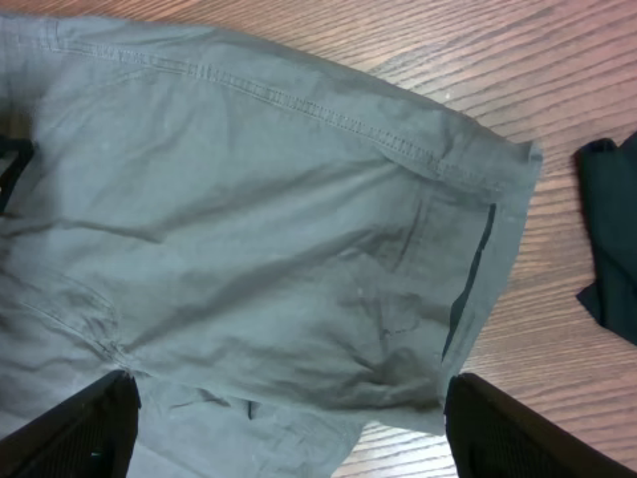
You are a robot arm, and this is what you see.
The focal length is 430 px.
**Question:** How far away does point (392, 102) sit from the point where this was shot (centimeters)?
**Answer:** 34.7 cm

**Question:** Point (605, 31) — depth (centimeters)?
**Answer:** 31.7 cm

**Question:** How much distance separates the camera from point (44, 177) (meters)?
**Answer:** 0.408 m

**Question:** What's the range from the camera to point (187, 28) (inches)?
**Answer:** 14.4 in

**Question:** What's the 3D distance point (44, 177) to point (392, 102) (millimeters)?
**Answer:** 339 mm

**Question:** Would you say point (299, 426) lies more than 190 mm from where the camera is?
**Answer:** yes

